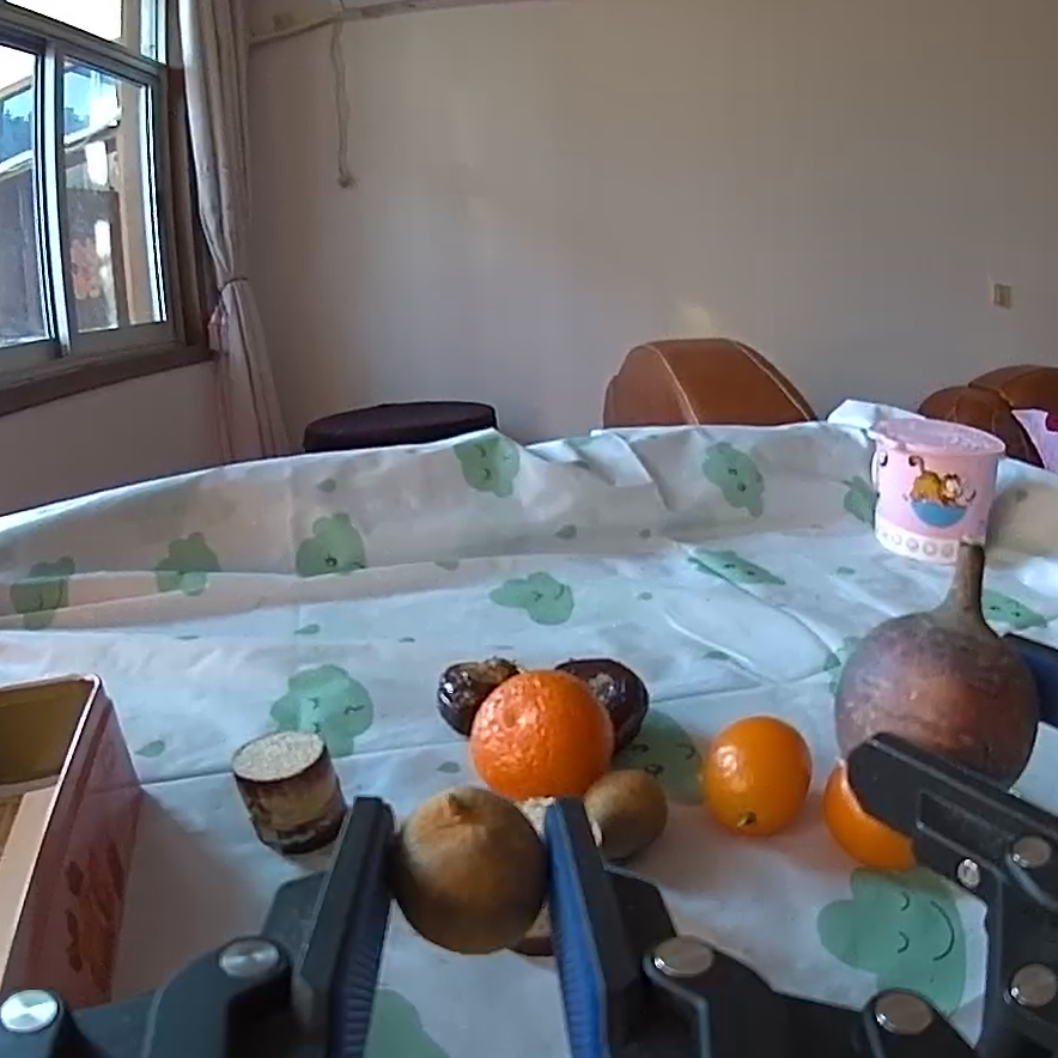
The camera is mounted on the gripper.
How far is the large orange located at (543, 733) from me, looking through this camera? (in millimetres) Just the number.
221

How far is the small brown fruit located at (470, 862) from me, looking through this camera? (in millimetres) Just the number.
102

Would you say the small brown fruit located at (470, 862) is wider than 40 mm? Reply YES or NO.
NO

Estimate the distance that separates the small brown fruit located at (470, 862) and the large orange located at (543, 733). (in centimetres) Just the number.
12.1

